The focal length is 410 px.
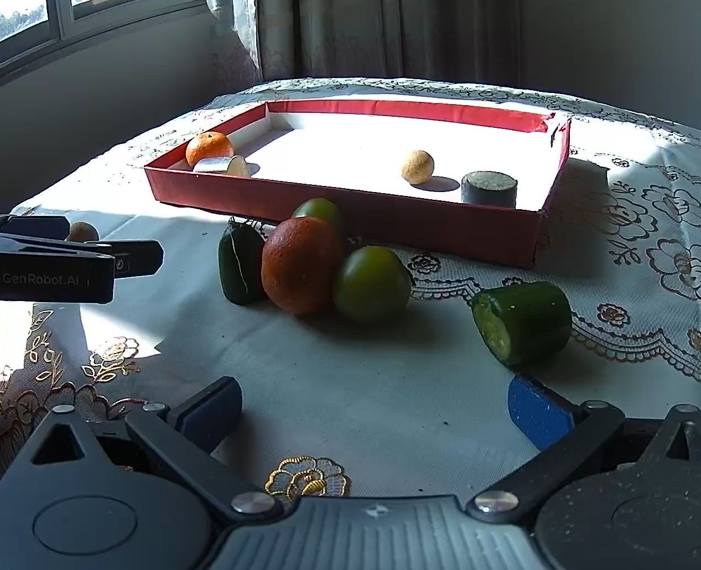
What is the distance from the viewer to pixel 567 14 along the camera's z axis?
0.904 m

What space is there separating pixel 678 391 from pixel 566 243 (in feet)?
0.384

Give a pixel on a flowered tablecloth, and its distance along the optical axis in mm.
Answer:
[684,256], 201 mm

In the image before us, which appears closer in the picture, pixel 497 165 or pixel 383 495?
pixel 383 495

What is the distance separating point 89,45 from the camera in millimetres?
673

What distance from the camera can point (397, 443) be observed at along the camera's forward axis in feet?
0.459

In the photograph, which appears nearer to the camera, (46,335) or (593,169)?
(46,335)

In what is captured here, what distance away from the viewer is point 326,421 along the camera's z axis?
151 millimetres

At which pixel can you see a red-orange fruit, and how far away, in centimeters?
(302, 264), 18.0 centimeters

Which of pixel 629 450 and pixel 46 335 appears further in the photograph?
pixel 46 335

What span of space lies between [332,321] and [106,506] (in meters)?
0.149

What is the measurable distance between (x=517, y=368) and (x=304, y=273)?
0.099m

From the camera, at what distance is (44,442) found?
0.218 ft

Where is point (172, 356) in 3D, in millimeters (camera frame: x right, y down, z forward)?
(-86, 34, 186)

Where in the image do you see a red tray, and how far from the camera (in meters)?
(339, 197), 0.233 meters

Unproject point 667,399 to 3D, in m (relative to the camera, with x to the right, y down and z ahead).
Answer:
(0.132, 0.049, 0.131)

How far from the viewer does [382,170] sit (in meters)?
0.322

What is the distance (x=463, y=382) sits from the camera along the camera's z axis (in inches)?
6.25

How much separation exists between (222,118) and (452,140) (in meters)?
0.359

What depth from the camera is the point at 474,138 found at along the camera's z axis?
1.136 feet
